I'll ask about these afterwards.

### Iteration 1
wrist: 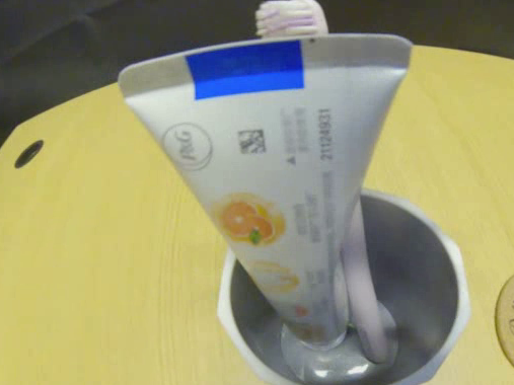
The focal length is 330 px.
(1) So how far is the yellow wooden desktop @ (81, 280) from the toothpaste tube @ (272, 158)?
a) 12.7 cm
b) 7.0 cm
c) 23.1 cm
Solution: c)
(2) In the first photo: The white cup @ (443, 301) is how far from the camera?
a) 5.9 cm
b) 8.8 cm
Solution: b)

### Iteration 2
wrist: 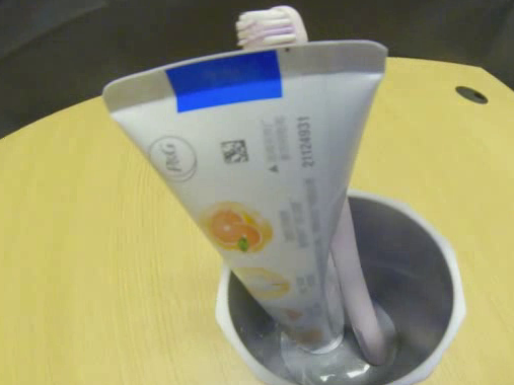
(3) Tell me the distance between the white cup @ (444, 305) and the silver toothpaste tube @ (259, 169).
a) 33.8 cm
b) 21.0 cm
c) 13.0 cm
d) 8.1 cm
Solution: d)
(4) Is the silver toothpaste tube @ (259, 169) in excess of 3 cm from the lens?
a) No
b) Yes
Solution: b)
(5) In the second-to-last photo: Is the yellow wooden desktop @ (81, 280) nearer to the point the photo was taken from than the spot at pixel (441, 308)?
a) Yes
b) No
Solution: b)
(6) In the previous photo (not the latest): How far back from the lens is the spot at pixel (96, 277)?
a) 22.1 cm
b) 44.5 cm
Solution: a)
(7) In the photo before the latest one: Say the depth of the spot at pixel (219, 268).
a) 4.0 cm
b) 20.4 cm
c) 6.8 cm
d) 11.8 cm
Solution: b)
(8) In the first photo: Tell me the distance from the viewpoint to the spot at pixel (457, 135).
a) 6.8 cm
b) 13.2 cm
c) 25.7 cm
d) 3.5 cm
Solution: c)
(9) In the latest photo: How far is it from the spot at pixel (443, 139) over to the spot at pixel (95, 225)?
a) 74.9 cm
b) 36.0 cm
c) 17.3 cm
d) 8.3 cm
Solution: b)
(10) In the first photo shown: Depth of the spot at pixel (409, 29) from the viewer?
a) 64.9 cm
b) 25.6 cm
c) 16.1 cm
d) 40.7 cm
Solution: d)
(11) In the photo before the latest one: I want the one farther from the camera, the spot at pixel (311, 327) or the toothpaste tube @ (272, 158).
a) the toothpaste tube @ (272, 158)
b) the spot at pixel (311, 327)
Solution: b)
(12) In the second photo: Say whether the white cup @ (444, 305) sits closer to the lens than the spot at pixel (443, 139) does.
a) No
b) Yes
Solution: b)
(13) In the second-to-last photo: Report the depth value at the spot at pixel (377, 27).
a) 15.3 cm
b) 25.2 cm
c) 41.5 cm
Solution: c)
